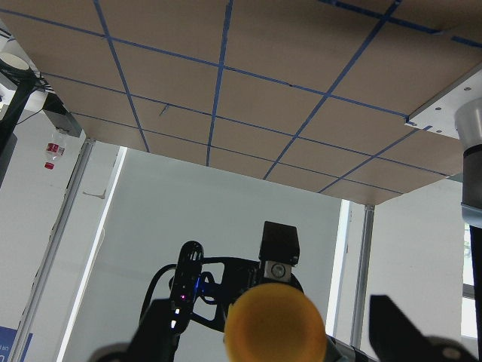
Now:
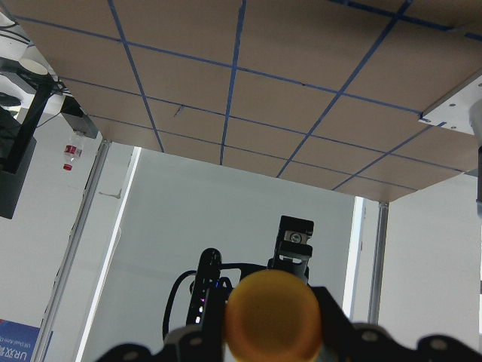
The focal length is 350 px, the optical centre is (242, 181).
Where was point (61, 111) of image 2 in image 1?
[43, 109]
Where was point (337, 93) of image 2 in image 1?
[324, 94]
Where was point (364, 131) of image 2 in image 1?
[350, 134]
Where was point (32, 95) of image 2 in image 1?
[12, 91]
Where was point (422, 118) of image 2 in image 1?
[408, 121]
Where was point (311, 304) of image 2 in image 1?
moved
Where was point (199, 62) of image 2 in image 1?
[185, 60]
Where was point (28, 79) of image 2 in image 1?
[9, 74]
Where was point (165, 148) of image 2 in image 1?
[150, 148]
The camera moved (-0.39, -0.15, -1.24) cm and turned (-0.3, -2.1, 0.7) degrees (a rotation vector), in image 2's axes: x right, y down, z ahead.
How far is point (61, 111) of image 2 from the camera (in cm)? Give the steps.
Match in image 1: (43, 109)
Lens distortion: small
With the camera's turn undone = (43, 109) rotated by (0.3, 2.1, -0.7) degrees = (59, 111)
Shift in x = 59 − 61 = -2 px, too small to triangulate
Estimated depth ≈ 124.4 cm
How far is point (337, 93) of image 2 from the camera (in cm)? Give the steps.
Match in image 1: (324, 94)
Lens distortion: small
With the camera's turn undone = (324, 94) rotated by (0.3, 2.1, -0.7) degrees = (337, 90)
Shift in y = 90 − 93 = -3 px, too small to triangulate
Estimated depth ≈ 77.2 cm
